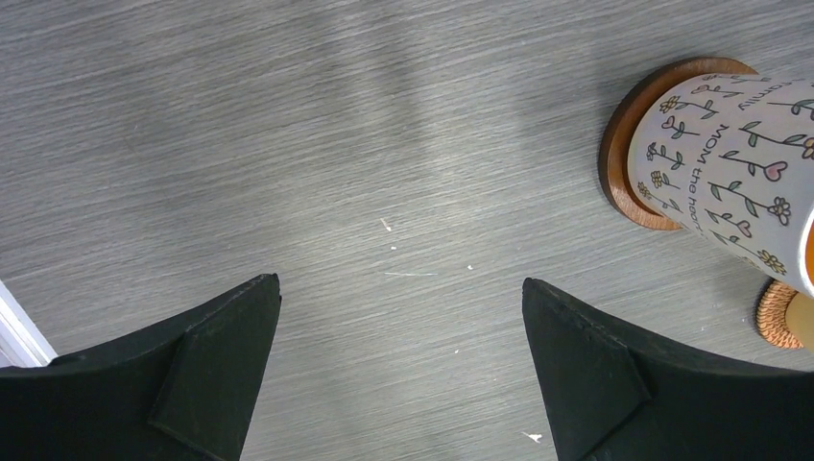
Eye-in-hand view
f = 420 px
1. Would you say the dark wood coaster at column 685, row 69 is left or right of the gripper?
right
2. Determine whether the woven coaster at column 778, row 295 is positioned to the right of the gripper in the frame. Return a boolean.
true
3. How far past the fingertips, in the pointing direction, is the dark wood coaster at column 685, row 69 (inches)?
5.7
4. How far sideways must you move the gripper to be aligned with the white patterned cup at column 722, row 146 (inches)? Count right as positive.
5.8
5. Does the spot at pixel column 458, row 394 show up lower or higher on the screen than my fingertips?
lower
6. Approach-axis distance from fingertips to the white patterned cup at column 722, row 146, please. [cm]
6.8
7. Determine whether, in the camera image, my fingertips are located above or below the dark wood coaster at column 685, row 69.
below
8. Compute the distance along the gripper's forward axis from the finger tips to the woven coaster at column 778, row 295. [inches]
3.4
